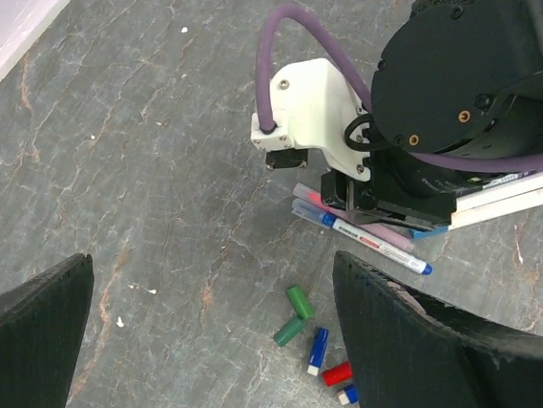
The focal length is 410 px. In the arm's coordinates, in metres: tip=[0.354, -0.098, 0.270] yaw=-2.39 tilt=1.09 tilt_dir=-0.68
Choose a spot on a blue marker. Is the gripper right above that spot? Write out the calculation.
Blue marker: pixel (321, 341)
Going straight down, the gripper lands at: (283, 277)
Offset right in the picture ≈ 0.032 m
Offset up in the picture ≈ -0.056 m
Picture right, in the arm's axes = (cos(yaw), sin(yaw)) = (cos(-2.39), sin(-2.39)) = (-0.731, -0.683)
Picture up, in the arm's axes = (-sin(yaw), cos(yaw)) = (0.683, -0.731)
Move = offset right × picture right + offset up × picture up = 0.032 × (-0.731, -0.683) + (-0.056) × (0.683, -0.731) = (-0.062, 0.019) m
Goal = tip + move = (0.354, -0.098) + (-0.062, 0.019) = (0.292, -0.079) m
Distance to move = √((-0.062)² + 0.019²) = 0.065 m
Lined up (within 0.02 m)? 0.065 ≥ 0.02, so no
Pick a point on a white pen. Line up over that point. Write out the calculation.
White pen: pixel (303, 208)
Going straight down, the gripper lands at: (283, 277)
Offset right in the picture ≈ 0.023 m
Offset up in the picture ≈ 0.065 m
Picture right, in the arm's axes = (cos(yaw), sin(yaw)) = (cos(-2.39), sin(-2.39)) = (-0.731, -0.683)
Picture up, in the arm's axes = (-sin(yaw), cos(yaw)) = (0.683, -0.731)
Move = offset right × picture right + offset up × picture up = 0.023 × (-0.731, -0.683) + 0.065 × (0.683, -0.731) = (0.028, -0.063) m
Goal = tip + move = (0.354, -0.098) + (0.028, -0.063) = (0.382, -0.161) m
Distance to move = √(0.028² + (-0.063)²) = 0.069 m
Lined up before moving (within 0.02 m)? 0.069 ≥ 0.02, so no
